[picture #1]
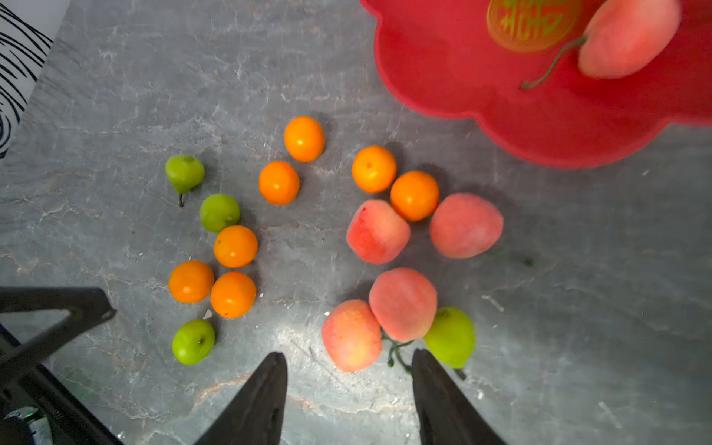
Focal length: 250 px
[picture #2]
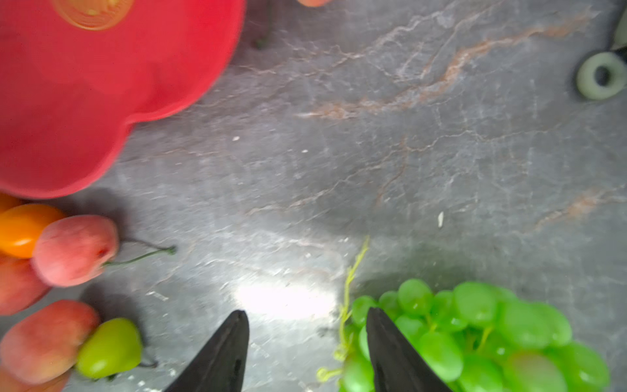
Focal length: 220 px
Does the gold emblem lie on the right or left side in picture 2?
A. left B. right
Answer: A
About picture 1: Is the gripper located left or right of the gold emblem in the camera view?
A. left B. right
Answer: A
